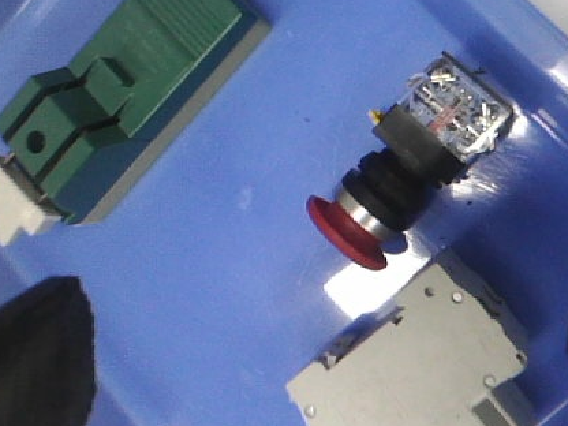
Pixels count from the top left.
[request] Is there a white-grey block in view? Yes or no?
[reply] yes
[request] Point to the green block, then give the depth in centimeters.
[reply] (127,83), 26.7 centimetres
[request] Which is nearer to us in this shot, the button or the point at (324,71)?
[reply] button
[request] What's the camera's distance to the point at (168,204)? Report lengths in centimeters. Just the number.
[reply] 30.2
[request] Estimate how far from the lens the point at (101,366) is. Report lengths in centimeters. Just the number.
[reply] 31.9
